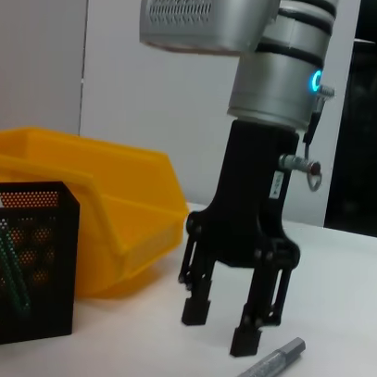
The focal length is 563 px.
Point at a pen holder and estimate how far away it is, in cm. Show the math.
Location: (24, 261)
Edges: (22, 341), (26, 183)
Apparent size = √((26 - 22)² + (341 - 183)²) = 158 px
Physical size ≈ 12.8 cm
Distance from the camera = focal length × physical size / apparent size = 563 × 12.8 / 158 = 45.6 cm
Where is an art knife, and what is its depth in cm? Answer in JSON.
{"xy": [272, 360], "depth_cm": 43.0}
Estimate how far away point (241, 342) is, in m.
0.418
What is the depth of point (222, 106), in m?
0.859
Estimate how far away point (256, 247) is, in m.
0.390
